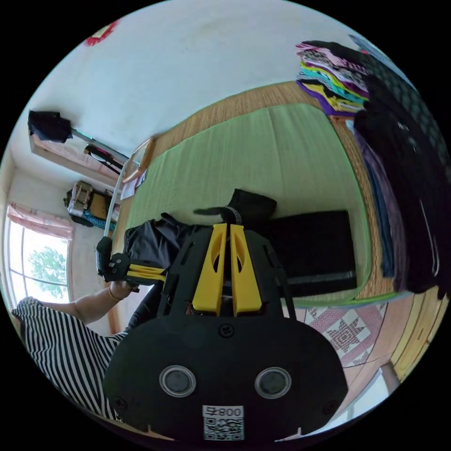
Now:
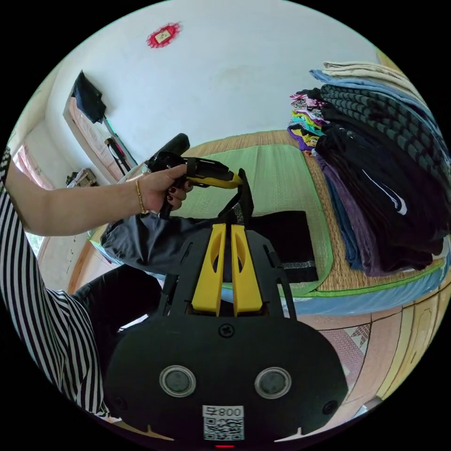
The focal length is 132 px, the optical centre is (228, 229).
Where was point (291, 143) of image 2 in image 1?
[308, 102]
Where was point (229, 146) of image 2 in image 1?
[229, 111]
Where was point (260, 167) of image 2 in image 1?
[281, 141]
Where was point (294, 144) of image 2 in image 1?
[313, 104]
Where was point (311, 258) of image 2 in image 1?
[352, 267]
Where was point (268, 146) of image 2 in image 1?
[280, 107]
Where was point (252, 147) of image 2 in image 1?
[259, 110]
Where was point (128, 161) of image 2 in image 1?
[117, 158]
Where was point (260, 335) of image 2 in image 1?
on the gripper
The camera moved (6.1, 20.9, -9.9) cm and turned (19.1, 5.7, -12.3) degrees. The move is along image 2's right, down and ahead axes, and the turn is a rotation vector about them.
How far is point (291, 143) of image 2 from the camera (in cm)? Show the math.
Match in image 1: (308, 102)
Lens distortion: too large to triangulate
Estimated depth ≈ 81.3 cm
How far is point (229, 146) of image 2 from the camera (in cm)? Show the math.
Match in image 1: (229, 111)
Lens distortion: too large to triangulate
Estimated depth ≈ 103.1 cm
